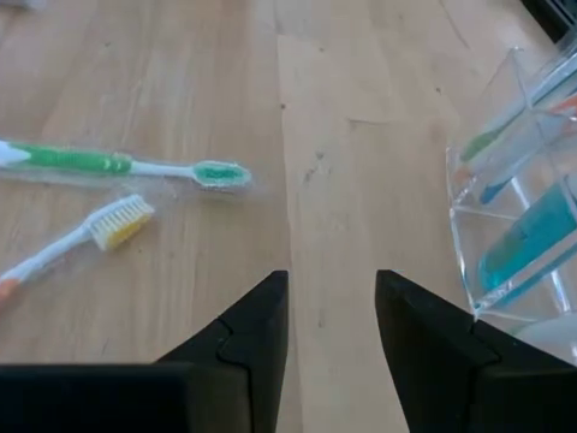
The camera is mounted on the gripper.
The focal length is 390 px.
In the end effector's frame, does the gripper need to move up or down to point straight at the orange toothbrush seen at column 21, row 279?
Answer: Down.
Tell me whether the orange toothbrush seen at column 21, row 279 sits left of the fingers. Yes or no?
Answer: Yes.
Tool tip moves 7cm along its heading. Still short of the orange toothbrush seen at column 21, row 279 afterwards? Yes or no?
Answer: No.
